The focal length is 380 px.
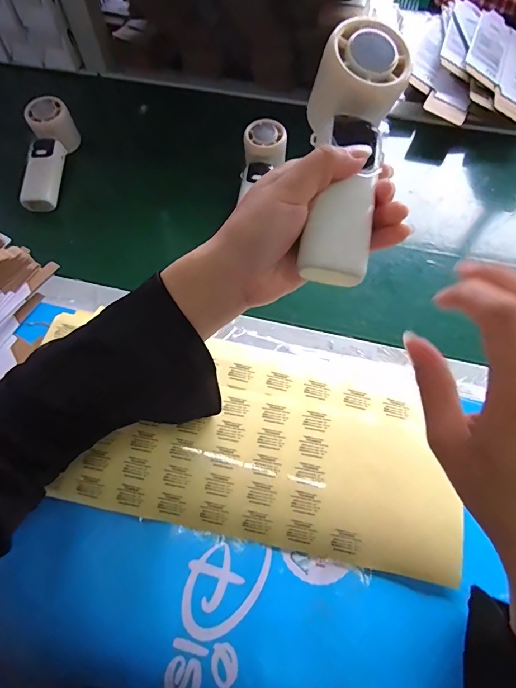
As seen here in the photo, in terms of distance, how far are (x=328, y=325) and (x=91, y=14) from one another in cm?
63.1

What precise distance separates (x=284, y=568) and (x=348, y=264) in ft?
0.814

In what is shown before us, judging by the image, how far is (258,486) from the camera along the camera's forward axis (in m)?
0.323

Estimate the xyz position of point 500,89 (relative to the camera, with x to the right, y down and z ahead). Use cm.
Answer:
(35.7, -37.5, 56.3)

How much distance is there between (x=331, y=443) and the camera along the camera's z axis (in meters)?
0.334

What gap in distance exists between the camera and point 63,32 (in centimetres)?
60.8

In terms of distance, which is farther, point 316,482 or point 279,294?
point 316,482

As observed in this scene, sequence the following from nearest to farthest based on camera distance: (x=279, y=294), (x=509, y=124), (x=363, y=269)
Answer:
(x=363, y=269) → (x=279, y=294) → (x=509, y=124)

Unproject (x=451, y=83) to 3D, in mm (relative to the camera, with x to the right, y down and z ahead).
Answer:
(293, -395, 579)

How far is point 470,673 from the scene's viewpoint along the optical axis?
24.4 centimetres

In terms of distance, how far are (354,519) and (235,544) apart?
0.100 metres

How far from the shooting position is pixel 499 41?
0.631 m

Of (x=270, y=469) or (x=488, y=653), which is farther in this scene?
(x=270, y=469)

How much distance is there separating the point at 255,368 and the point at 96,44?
64.2 centimetres

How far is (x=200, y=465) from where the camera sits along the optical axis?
13.00 inches

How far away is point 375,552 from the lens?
0.308m

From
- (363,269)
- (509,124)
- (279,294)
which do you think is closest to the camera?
(363,269)

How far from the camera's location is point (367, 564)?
0.307 m

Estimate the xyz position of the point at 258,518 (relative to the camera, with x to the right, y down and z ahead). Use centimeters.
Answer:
(0.0, 14.5, 31.8)

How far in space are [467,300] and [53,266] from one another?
0.419 m

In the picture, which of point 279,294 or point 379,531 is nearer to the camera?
point 279,294

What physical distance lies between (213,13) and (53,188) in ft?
1.230

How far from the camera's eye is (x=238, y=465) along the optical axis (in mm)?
329
